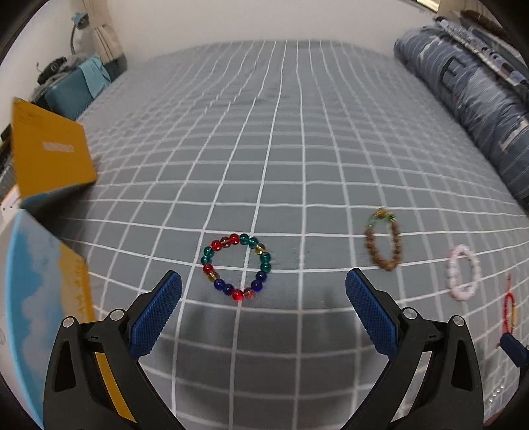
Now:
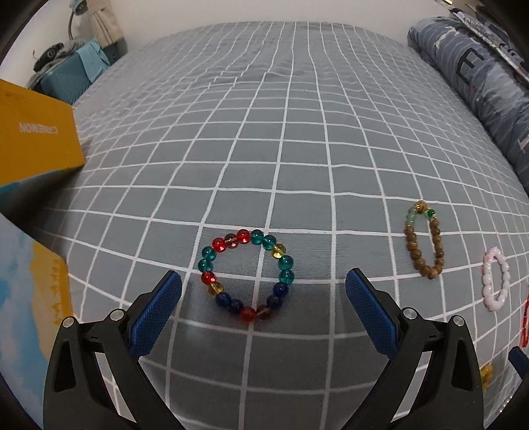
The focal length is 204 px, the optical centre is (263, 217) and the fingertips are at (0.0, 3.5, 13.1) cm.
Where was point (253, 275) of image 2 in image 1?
[241, 266]
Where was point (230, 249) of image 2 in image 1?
[224, 249]
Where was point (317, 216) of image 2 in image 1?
[291, 223]
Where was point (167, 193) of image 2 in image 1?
[175, 207]
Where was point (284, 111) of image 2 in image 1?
[269, 136]
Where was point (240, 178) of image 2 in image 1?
[232, 195]
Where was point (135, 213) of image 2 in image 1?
[149, 223]
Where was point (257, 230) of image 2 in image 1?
[244, 234]
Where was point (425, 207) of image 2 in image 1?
[385, 213]
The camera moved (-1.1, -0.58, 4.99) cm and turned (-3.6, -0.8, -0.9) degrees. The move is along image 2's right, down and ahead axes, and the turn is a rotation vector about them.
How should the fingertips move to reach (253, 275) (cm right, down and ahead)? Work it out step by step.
Match in image 1: (241, 266)
Lens distortion: small
Corrected for the turn = (241, 266) rotated by (3.6, 0.8, 0.9) degrees = (243, 252)
Shift in y = 252 − 275 = -23 px
Pixels from centre = 252 − 217 = 35 px
Depth = (focal length × move down − pixels from centre × move ahead) / shift = (204 × (-0.58) − 35 × 4.99) / (-23) = (-118.32 − 174.65) / (-23) = -292.97 / (-23) = 12.7 cm
Right of the camera = (x − centre x) × depth / focal length = (253 − 263) × 12.7 / 204 = -0.6 cm
Down from the camera = (y − centre y) × depth / focal length = (275 − 217) × 12.7 / 204 = 3.6 cm
Offset = (right, down, depth) − fingertips = (-0.6, 3.6, 12.7) − (0.0, 3.5, 13.1) = (-0.6, 0.1, -0.4) cm
Between the fingers? yes
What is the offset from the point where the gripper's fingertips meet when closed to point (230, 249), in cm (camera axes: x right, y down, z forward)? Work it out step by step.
Match in image 1: (224, 249)
Lens distortion: small
Corrected for the turn = (224, 249) rotated by (3.6, 0.8, 0.9) degrees = (227, 235)
Shift in y = 235 − 249 = -14 px
Pixels from centre = 235 − 217 = 18 px
Depth = (focal length × move down − pixels from centre × move ahead) / shift = (204 × (-0.58) − 18 × 4.99) / (-14) = (-118.32 − 89.82) / (-14) = -208.14 / (-14) = 14.9 cm
Right of the camera = (x − centre x) × depth / focal length = (230 − 263) × 14.9 / 204 = -2.4 cm
Down from the camera = (y − centre y) × depth / focal length = (249 − 217) × 14.9 / 204 = 2.3 cm
Offset = (right, down, depth) − fingertips = (-2.4, 2.3, 14.9) − (0.0, 3.5, 13.1) = (-2.4, -1.2, 1.8) cm
Between the fingers? no
